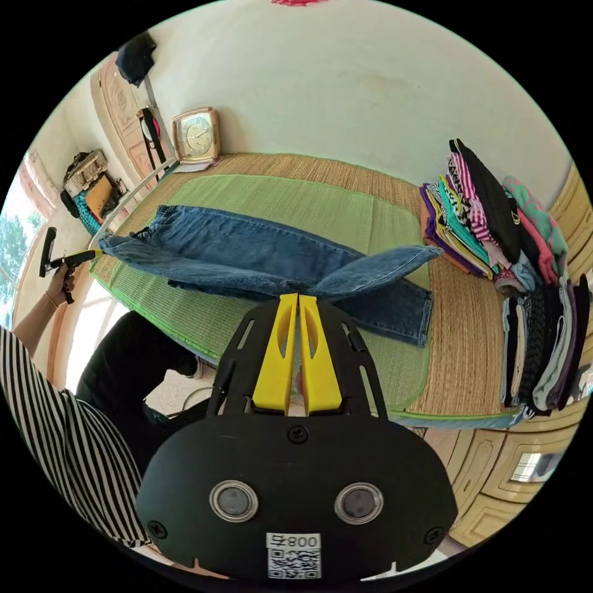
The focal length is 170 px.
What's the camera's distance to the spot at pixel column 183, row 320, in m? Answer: It's 0.414 m away.
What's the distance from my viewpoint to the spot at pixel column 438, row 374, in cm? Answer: Close to 34.8 cm.
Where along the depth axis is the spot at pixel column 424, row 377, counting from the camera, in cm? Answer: About 34.8 cm from the camera.
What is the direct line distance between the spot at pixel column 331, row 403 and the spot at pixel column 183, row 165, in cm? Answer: Straight line: 143.0 cm.
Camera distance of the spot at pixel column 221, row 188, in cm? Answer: The depth is 65.8 cm.
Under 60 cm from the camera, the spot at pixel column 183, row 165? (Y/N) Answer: N.
